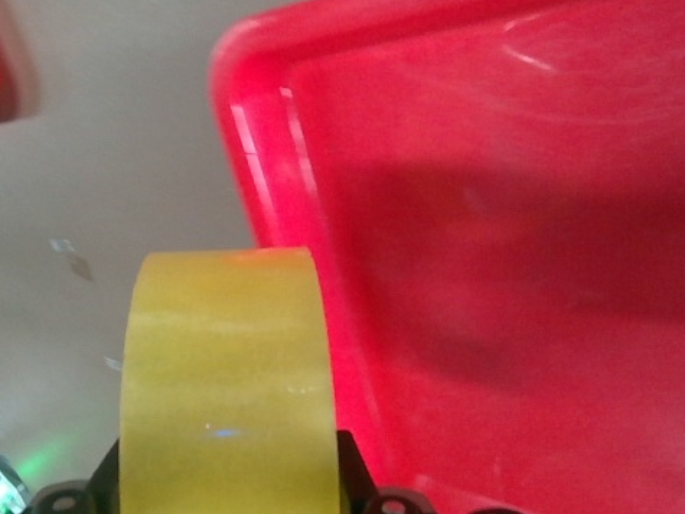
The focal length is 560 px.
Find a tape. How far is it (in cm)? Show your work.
Location: (230, 503)
Edge pixels: (121, 428), (333, 422)
Apparent size = √((333 - 121)² + (428 - 422)²) = 212 px
Real size ≈ 4.9 cm
Depth = focal length × real size / apparent size = 560 × 4.9 / 212 = 12.9 cm
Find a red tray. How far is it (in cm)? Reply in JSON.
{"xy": [493, 134], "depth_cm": 21.8}
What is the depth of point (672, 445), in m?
0.237
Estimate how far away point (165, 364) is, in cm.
13.3
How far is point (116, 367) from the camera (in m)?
0.542
